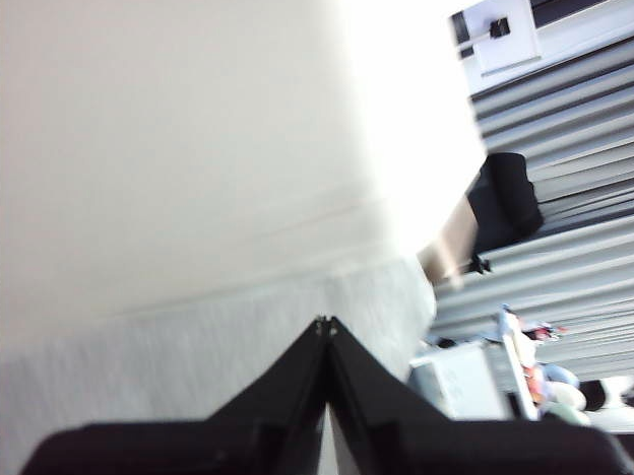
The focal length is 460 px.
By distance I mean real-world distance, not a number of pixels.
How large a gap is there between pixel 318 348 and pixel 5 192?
19.2 cm

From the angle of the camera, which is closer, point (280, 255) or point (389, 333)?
point (280, 255)

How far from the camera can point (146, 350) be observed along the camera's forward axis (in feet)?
0.927

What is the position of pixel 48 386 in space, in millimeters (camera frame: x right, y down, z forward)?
(-130, 72, 226)

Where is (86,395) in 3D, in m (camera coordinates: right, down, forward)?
(-0.119, 0.082, 0.242)

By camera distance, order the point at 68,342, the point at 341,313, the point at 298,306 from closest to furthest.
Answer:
the point at 68,342 < the point at 298,306 < the point at 341,313

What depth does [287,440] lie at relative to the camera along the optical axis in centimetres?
7.4

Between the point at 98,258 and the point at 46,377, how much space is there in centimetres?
6.2

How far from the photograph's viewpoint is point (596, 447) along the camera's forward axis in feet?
0.172

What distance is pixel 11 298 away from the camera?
0.731 feet

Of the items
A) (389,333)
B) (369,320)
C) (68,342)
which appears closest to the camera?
(68,342)

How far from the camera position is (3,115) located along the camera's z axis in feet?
0.708

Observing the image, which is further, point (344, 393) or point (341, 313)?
point (341, 313)

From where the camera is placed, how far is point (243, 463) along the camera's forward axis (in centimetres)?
5.2

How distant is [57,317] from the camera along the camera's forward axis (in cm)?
23.8

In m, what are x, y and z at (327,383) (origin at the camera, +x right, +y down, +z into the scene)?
(0.003, 0.036, 0.113)

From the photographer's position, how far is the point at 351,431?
0.087 meters

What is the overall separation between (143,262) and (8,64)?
0.107m

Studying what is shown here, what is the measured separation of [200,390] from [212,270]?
117 millimetres

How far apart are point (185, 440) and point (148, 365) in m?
0.248

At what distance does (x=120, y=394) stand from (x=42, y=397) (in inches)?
1.75

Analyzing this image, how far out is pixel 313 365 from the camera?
0.100 meters
